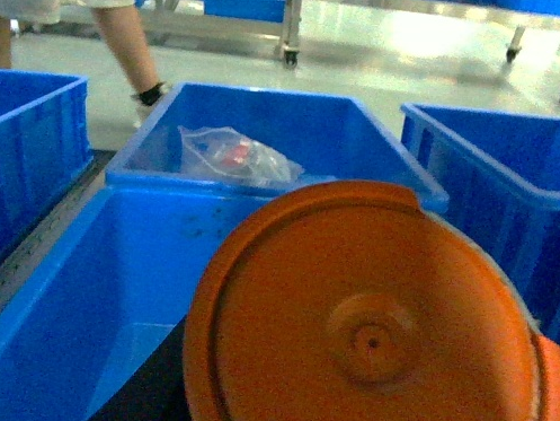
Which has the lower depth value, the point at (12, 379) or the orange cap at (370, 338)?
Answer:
The orange cap at (370, 338).
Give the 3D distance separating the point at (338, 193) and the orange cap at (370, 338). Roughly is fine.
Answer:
~2 cm.
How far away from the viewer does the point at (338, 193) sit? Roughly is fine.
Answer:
~7 cm.
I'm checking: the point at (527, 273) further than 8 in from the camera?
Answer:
Yes.
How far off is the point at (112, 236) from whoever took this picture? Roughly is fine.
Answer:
~40 cm.
